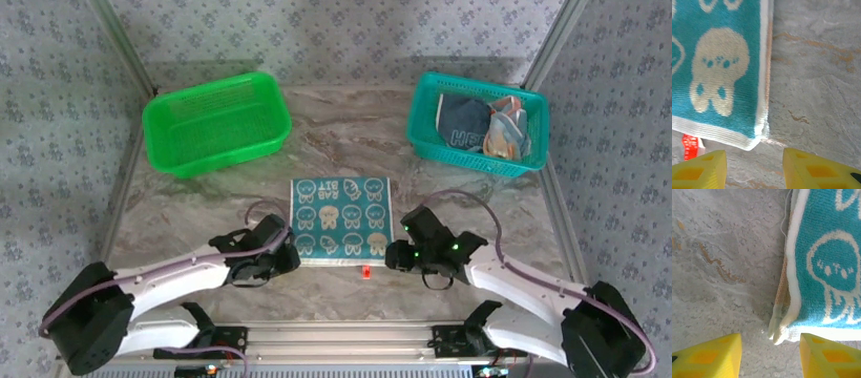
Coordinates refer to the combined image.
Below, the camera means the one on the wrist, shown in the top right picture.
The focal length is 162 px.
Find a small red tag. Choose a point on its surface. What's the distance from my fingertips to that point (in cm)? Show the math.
Where the fingertips would meet: at (754, 156), depth: about 9.3 cm
Small red tag: at (690, 146), depth: about 14.1 cm
Ahead = object depth - fingertip depth = 14.1 - 9.3 = 4.8 cm
Right of the fingertips: about -5.6 cm
Down from the fingertips: about 0.9 cm
Distance = sqrt(ahead^2 + right^2 + down^2) = sqrt(4.8^2 + (-5.6)^2 + 0.9^2) = 7.4 cm
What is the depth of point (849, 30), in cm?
9.5
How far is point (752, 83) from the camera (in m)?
0.110
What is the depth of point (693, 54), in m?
0.130
